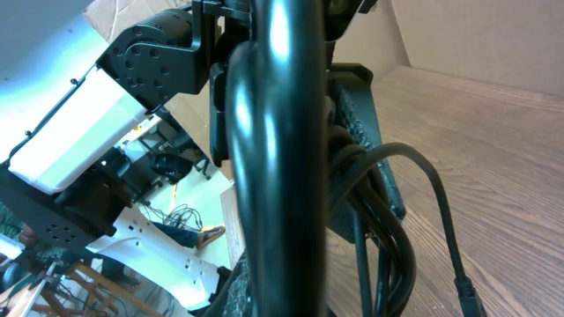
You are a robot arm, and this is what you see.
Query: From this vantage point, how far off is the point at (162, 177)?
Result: Roughly 390.4 centimeters
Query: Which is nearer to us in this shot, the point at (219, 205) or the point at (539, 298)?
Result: The point at (539, 298)
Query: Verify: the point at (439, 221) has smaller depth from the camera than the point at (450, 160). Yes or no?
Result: Yes
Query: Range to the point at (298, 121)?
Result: Roughly 5.5 centimeters
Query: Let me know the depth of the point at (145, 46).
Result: Roughly 20.5 centimeters
